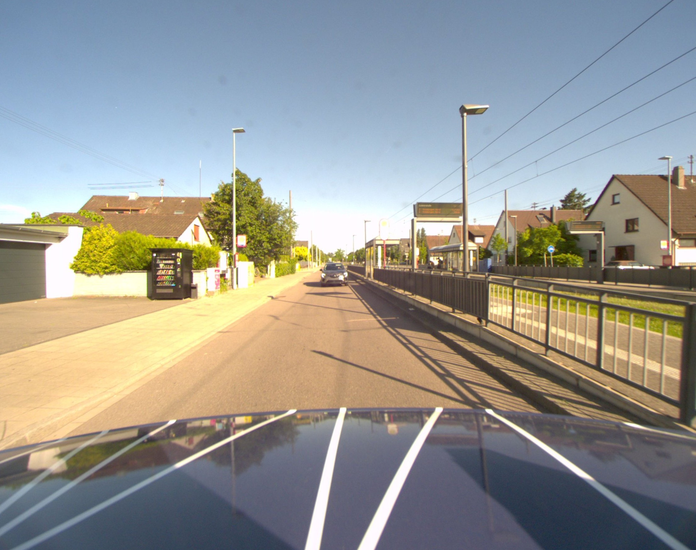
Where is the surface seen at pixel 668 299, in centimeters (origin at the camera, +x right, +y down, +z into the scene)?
(1073, 80, 976)

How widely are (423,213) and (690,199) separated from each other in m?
34.1

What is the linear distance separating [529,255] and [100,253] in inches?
1466

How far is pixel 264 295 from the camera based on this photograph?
14128mm

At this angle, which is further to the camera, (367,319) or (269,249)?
(269,249)

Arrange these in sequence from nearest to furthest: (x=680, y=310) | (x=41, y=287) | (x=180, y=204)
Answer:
(x=680, y=310)
(x=41, y=287)
(x=180, y=204)

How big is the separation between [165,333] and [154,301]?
190 inches

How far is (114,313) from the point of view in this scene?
874 centimetres

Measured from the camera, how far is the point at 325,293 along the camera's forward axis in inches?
611

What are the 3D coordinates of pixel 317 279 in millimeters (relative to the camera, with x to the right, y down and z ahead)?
(-3050, 391, 28164)

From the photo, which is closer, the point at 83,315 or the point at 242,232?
the point at 83,315

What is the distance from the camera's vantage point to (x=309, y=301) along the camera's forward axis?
1257 cm

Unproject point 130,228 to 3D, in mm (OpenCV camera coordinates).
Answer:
(-15406, -3264, 19685)

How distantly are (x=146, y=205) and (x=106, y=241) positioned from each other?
2990 cm

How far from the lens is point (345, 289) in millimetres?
17499

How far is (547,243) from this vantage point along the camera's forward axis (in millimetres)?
26368

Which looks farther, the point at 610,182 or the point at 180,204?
the point at 180,204

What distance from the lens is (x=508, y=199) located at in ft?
122

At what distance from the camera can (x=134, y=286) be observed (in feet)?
37.8

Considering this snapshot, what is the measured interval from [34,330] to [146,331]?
2531 millimetres

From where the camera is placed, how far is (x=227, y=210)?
2603 centimetres

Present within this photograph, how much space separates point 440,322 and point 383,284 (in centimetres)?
798

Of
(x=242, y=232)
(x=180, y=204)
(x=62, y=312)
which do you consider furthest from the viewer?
(x=180, y=204)
